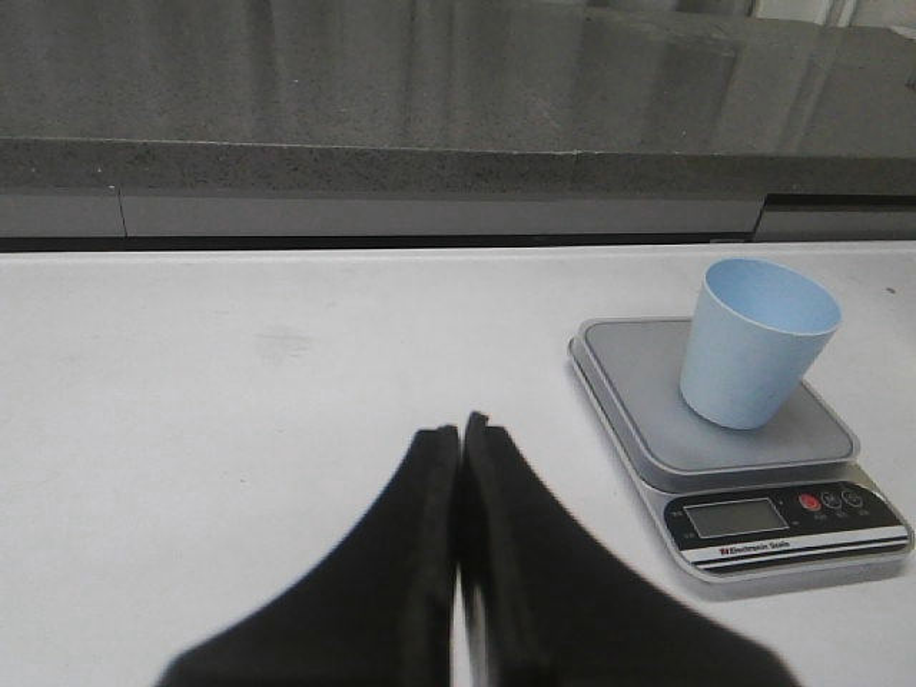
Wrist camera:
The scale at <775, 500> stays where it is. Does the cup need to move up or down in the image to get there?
down

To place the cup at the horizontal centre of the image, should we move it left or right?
left

